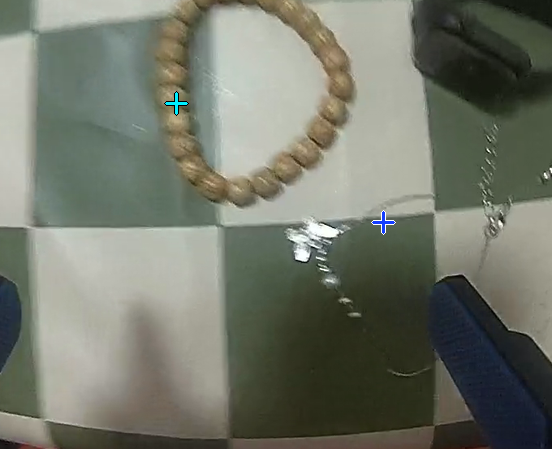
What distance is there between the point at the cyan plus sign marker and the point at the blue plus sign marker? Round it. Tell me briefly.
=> About 9 centimeters apart.
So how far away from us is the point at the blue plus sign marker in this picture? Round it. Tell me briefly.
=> It's about 18 centimeters away.
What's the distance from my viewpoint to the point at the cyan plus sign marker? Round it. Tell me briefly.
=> Estimated at 17 centimeters.
